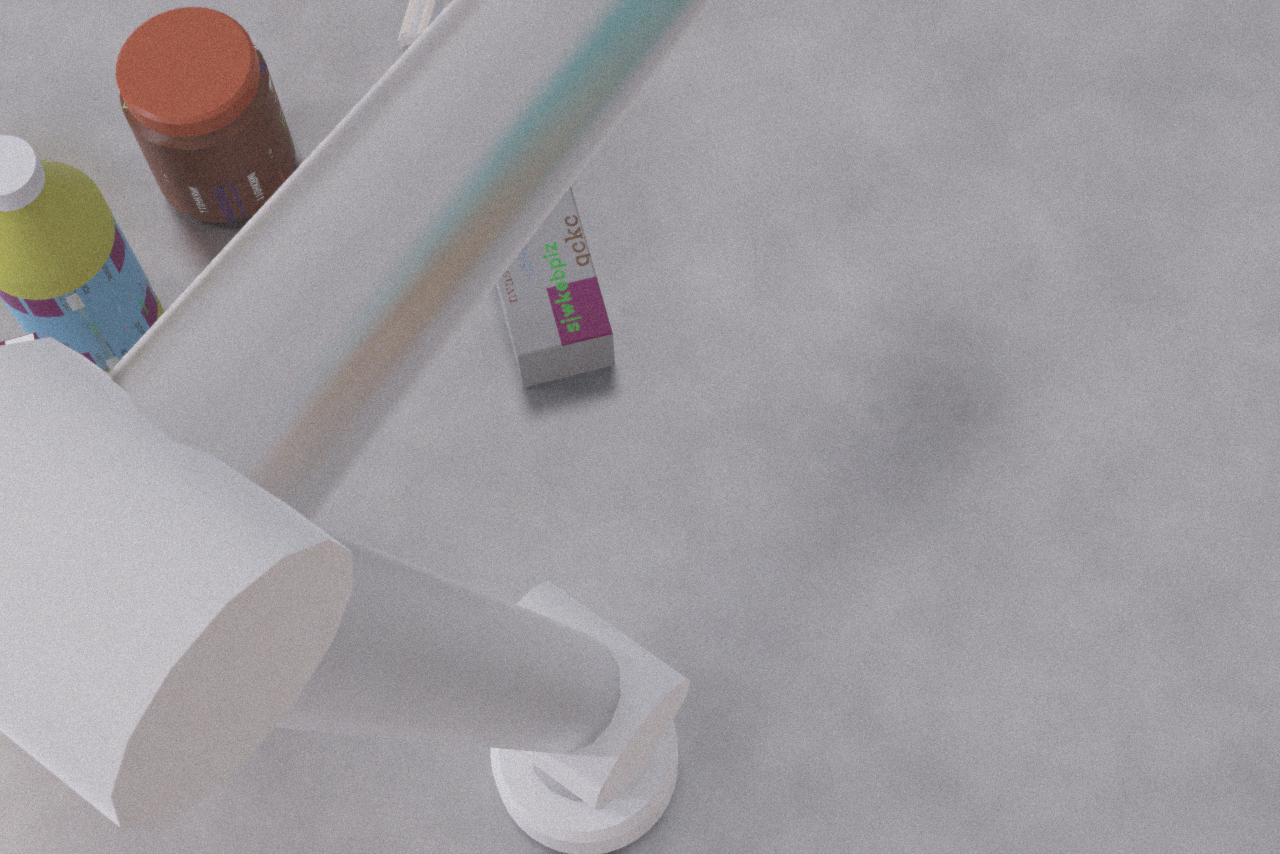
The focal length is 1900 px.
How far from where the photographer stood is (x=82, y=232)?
842 millimetres

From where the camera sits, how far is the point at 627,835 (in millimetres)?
824

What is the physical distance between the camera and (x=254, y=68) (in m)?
0.902

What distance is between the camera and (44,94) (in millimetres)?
1010

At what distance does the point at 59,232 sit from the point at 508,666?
38.9 centimetres

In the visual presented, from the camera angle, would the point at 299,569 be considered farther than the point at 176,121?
No

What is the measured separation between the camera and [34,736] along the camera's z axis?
324 mm

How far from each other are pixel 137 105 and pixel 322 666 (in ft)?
1.822

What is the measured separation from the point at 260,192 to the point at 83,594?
0.667m

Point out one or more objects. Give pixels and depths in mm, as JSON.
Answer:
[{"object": "jar", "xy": [205, 113], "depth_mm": 890}]

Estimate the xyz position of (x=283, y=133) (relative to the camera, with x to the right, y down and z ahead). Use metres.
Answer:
(-0.179, -0.148, 0.955)

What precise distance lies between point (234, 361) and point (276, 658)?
56 mm

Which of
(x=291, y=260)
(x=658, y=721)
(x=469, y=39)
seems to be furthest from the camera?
(x=658, y=721)

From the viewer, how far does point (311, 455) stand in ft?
1.178

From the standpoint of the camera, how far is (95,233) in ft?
2.780

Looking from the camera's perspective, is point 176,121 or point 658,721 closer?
point 658,721

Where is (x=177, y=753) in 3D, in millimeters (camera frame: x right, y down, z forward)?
(-81, 57, 334)

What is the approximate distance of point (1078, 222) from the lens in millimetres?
968
